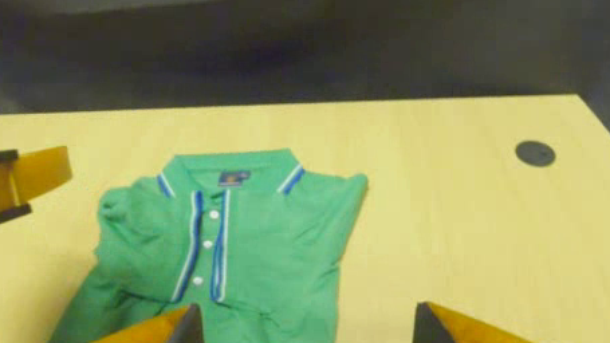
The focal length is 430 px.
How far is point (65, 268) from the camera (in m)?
0.385
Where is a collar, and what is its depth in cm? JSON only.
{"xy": [270, 166], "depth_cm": 51.1}
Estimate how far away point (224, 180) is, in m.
0.499
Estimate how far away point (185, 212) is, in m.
0.446
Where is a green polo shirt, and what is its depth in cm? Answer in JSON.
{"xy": [228, 227], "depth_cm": 42.6}
